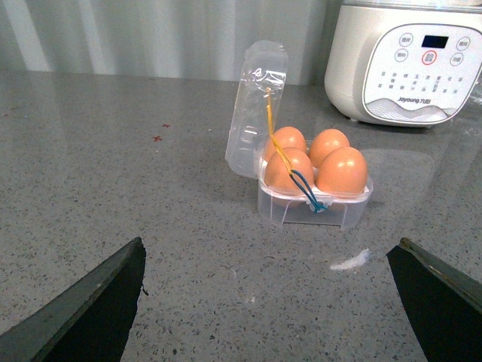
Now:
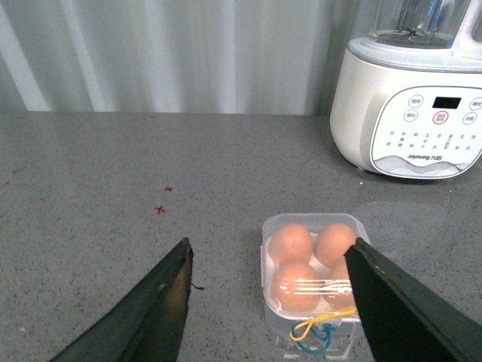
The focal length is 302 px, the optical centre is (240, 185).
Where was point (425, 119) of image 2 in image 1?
[415, 59]
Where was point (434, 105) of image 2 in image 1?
[423, 45]
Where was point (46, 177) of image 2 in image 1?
[44, 114]
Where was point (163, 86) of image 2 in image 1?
[163, 49]
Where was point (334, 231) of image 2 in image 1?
[326, 136]
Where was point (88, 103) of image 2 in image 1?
[89, 65]
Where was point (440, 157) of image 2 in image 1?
[429, 101]
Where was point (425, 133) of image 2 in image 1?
[415, 74]
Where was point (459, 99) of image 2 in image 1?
[447, 38]
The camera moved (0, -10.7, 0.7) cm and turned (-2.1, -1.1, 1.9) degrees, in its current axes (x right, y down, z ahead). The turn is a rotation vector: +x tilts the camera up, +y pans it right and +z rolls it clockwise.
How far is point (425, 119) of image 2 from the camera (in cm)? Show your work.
Same point in image 1: (415, 59)
Lens distortion: small
Corrected for the turn = (415, 59) rotated by (2.1, 1.1, -1.9) degrees = (421, 38)
Shift in y = 38 - 119 = -81 px
Pixels from centre = 38 - 185 = -147 px
Depth = (focal length · move down - pixels from centre · move ahead) / shift = (302 · (-10.7) - (-147) · 0.7) / (-81) = (-3231.4 - (-102.9)) / (-81) = -3128.5 / (-81) = 38.6 cm
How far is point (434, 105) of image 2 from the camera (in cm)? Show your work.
Same point in image 1: (423, 45)
Lens distortion: small
Corrected for the turn = (423, 45) rotated by (2.1, 1.1, -1.9) degrees = (429, 23)
Shift in y = 23 - 105 = -82 px
Pixels from centre = 23 - 185 = -162 px
Depth = (focal length · move down - pixels from centre · move ahead) / shift = (302 · (-10.7) - (-162) · 0.7) / (-82) = (-3231.4 - (-113.4)) / (-82) = -3118 / (-82) = 38.0 cm
